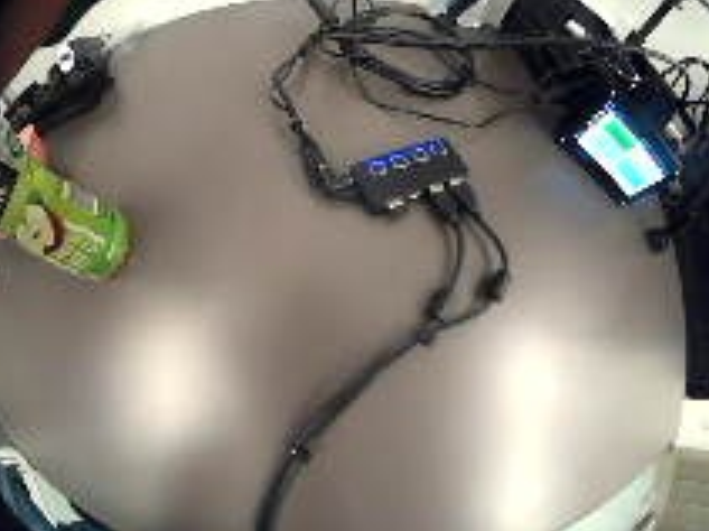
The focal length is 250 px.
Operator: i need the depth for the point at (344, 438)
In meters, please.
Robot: 0.144 meters
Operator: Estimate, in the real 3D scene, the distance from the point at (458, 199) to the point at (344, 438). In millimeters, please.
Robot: 194 millimeters
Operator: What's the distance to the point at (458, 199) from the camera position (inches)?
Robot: 7.4 inches
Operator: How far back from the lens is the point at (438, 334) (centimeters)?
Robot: 16.7 centimeters
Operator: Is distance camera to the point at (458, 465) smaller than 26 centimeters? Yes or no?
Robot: Yes
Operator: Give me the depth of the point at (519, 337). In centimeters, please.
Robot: 16.8 centimeters
